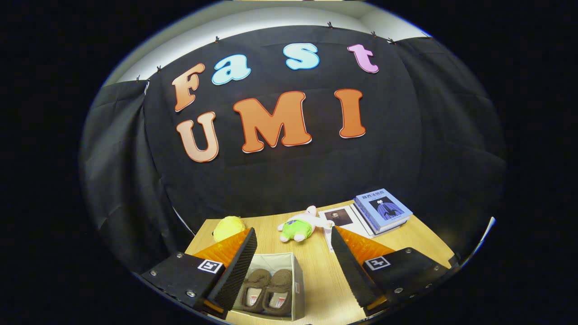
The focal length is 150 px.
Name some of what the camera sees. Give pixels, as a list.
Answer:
- pale open-topped storage box (295, 280)

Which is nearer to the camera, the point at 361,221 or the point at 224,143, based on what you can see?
the point at 361,221

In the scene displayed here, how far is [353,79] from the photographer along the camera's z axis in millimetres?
631

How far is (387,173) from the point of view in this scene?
0.793m

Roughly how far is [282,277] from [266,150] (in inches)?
25.37

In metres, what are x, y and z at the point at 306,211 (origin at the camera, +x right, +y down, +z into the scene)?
(0.063, 0.229, 0.652)

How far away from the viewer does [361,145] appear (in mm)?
744

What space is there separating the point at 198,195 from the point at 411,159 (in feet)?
4.769

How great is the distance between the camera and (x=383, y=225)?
1.352ft

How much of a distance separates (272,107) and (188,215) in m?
1.041

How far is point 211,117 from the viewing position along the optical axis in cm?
68.7

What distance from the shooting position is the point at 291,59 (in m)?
0.596

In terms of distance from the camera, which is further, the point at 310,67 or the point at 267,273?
the point at 310,67

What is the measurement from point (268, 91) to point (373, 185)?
0.863 meters

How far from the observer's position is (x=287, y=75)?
629 millimetres

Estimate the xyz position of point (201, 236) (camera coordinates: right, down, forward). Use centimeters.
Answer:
(-51.2, 43.3, 62.5)

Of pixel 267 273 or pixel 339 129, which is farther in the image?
pixel 339 129

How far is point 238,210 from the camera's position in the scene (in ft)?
2.791
